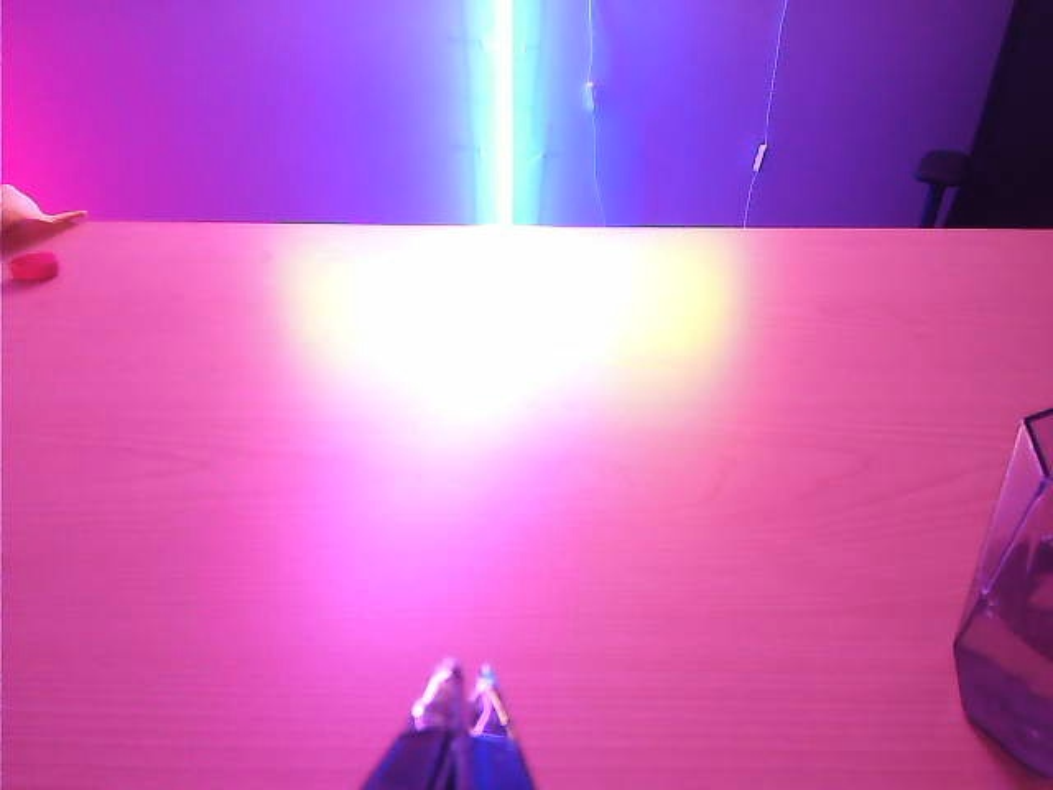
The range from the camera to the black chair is 144 centimeters.
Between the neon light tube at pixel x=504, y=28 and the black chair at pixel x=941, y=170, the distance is 96 centimeters.
